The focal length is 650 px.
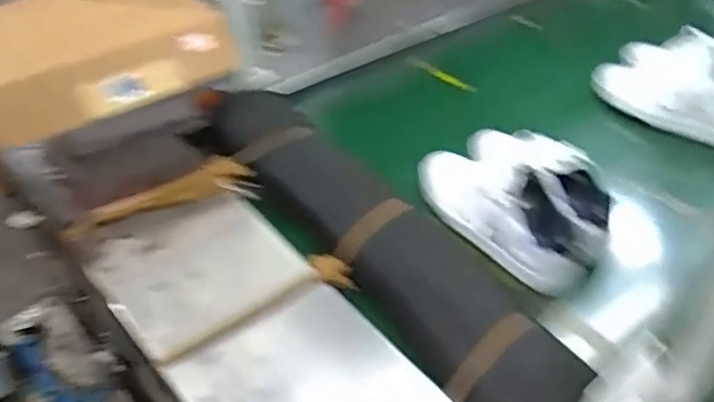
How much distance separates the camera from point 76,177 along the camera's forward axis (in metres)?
1.013

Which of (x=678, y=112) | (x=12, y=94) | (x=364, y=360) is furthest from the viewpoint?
(x=678, y=112)

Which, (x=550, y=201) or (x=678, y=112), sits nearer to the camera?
(x=550, y=201)

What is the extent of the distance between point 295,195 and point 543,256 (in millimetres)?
381

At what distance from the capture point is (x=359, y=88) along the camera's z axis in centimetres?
124.6

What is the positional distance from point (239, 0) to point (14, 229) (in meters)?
1.038

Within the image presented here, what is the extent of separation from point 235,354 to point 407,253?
0.344m

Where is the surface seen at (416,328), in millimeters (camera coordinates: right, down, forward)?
(78, 168, 851)

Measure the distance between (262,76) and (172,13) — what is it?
0.671 ft

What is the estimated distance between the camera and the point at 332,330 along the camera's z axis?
2.617ft

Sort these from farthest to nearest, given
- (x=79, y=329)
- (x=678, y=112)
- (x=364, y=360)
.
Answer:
(x=79, y=329), (x=678, y=112), (x=364, y=360)

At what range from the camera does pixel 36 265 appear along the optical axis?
1.780 m

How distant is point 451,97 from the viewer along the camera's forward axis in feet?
4.234

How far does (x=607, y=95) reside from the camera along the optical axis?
117.7 centimetres

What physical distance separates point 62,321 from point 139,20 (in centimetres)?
69.4

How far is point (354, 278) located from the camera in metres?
0.876

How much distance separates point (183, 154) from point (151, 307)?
14.00 inches

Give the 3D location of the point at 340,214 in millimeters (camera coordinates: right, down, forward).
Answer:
(-26, 21, 1005)

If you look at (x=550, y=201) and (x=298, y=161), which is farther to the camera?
(x=298, y=161)

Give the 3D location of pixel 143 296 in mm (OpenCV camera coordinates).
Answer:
(-275, 123, 831)

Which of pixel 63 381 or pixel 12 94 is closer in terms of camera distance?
pixel 12 94

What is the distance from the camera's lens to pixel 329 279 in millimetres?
875

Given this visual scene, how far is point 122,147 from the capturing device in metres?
1.068
